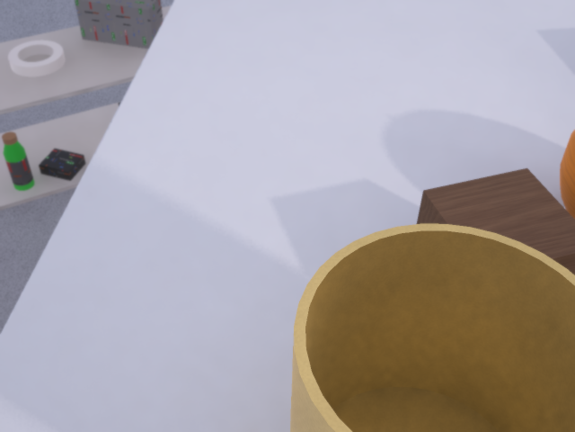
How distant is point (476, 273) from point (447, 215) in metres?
0.06

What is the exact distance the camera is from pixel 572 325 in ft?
0.63

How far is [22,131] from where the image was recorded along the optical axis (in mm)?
1717

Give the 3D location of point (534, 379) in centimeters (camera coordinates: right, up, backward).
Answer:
(7.8, -5.2, -21.7)

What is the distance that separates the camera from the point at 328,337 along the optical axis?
214mm

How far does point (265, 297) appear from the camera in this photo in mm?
295

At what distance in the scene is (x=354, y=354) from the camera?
0.23 m

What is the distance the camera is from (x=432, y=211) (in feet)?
0.89

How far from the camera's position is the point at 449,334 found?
233mm

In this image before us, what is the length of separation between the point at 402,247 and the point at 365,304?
0.080ft

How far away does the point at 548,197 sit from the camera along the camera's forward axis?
27.2 cm

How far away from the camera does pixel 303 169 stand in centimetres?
35.9

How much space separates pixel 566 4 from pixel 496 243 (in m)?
0.38

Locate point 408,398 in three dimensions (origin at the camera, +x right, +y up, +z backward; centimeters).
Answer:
(4.5, -6.8, -25.5)

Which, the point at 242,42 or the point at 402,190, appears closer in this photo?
the point at 402,190

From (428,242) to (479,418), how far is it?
8.3cm

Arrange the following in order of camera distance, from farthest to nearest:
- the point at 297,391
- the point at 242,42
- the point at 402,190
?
the point at 242,42
the point at 402,190
the point at 297,391

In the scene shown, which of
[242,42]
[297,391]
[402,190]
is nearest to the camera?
[297,391]

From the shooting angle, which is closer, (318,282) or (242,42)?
(318,282)

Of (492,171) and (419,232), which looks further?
(492,171)

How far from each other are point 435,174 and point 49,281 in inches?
7.76

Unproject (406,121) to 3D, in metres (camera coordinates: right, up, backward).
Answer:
(0.068, 0.054, -0.393)

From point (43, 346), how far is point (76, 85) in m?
1.26
